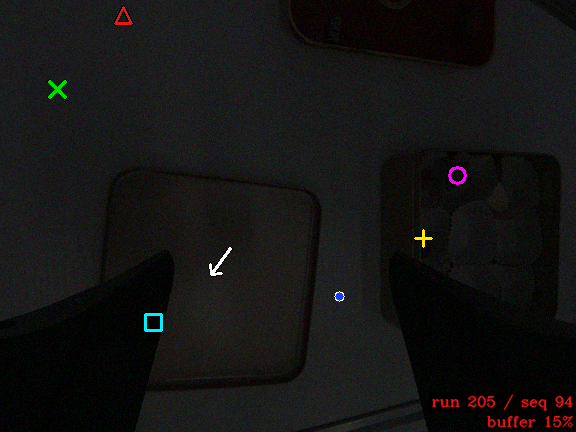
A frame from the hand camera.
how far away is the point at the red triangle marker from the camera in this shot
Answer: 28.7 cm.
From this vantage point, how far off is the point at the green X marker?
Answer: 27.4 cm.
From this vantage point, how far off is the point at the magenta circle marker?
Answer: 37.5 cm.
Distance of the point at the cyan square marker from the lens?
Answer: 12.7 cm.
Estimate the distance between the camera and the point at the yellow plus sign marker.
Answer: 37.1 cm.
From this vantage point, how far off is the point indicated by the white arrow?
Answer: 31.6 cm.
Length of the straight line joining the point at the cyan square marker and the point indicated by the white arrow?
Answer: 19.1 cm.
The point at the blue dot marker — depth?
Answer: 35.7 cm.
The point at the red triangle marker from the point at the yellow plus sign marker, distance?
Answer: 34.5 cm.
